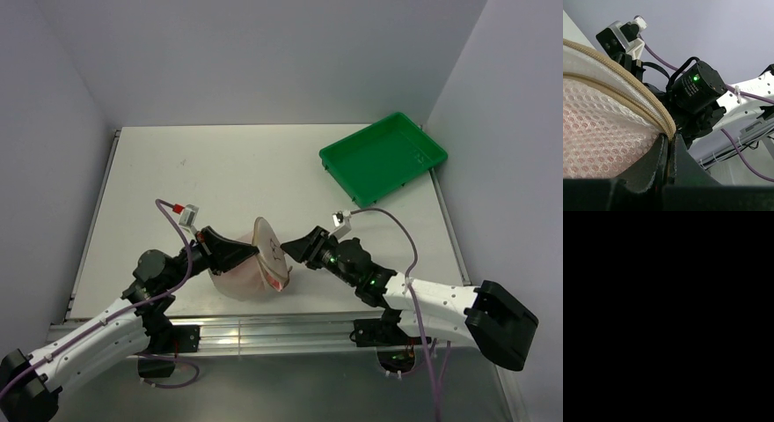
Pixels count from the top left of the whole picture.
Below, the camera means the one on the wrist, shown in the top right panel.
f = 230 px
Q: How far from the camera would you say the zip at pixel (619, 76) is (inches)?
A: approximately 5.4 inches
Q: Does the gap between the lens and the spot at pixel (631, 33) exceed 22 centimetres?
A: yes
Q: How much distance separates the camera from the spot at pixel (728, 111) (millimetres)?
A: approximately 412 millimetres
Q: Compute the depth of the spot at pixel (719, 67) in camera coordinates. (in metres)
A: approximately 0.750 metres
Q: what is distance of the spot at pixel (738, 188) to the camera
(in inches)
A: approximately 1.3 inches
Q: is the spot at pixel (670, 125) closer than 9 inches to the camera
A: yes
